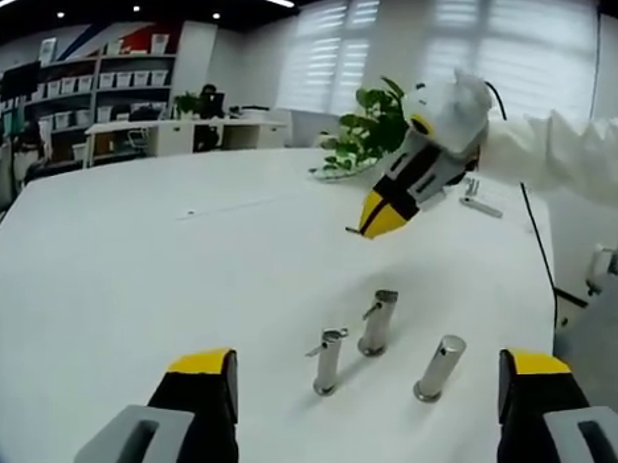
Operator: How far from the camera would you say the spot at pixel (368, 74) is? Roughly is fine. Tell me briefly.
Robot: Roughly 9 ft.
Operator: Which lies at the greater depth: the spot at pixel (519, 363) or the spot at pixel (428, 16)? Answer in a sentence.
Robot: The spot at pixel (428, 16) is farther.
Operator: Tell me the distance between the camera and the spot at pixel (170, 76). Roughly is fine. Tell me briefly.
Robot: 13 ft from the camera.
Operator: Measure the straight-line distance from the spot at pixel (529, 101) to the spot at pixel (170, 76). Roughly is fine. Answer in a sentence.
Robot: My estimate is 17 ft.
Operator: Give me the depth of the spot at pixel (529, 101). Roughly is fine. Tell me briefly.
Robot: About 5 ft from the camera.
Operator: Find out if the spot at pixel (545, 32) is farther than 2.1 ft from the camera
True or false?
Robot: true
